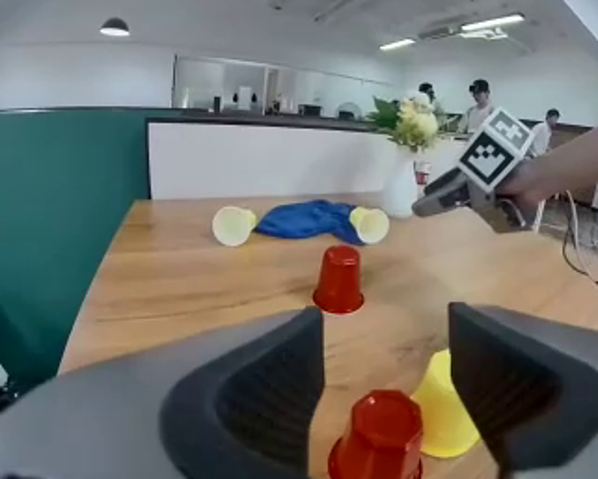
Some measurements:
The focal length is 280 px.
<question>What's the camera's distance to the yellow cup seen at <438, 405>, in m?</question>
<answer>0.204</answer>
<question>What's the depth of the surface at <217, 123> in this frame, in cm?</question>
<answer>72.6</answer>
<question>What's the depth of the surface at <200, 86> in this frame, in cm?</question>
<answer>515.9</answer>
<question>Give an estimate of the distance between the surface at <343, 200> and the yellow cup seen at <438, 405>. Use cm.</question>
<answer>70.8</answer>
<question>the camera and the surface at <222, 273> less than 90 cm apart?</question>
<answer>Yes.</answer>
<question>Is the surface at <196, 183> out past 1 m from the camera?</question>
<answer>No.</answer>
